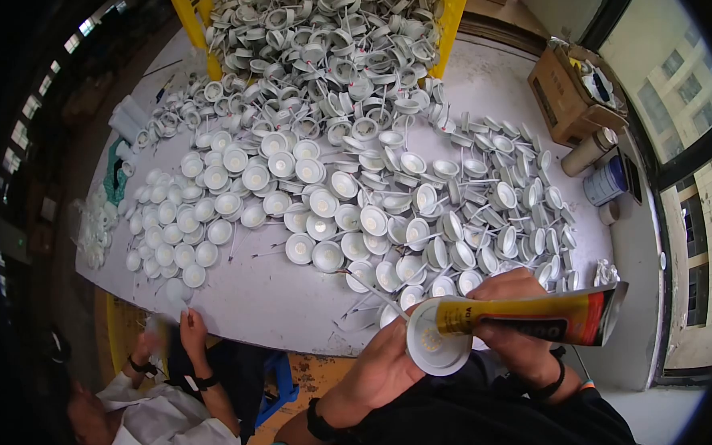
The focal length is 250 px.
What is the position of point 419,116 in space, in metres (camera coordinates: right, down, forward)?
(0.193, -0.328, 0.692)

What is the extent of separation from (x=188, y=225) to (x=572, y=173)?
1.246 metres

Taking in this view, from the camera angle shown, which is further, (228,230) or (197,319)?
(228,230)

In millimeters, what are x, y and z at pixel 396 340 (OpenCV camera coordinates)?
(32, 99, 187)

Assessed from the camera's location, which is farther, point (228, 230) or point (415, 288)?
point (228, 230)

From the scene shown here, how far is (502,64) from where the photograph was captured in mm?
783

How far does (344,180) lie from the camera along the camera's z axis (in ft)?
1.933

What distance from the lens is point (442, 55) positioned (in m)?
0.582

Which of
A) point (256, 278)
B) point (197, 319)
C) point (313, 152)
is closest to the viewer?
point (197, 319)

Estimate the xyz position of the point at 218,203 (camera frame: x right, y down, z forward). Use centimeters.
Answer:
(-35.3, -4.7, 56.1)

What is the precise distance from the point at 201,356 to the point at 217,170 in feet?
1.598

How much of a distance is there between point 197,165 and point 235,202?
205mm

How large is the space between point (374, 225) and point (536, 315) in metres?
0.451

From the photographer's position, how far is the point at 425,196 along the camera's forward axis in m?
0.577

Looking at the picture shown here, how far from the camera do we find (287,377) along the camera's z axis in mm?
968

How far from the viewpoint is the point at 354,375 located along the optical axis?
0.676ft

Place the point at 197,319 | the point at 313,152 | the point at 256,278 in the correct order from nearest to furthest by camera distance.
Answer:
the point at 197,319 < the point at 256,278 < the point at 313,152

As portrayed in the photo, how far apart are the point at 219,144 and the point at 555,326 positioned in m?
0.846

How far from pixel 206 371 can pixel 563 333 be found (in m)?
0.635

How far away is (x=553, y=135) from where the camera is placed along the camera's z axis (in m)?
0.651

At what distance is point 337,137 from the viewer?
65.3 cm

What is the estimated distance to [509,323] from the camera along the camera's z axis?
127mm
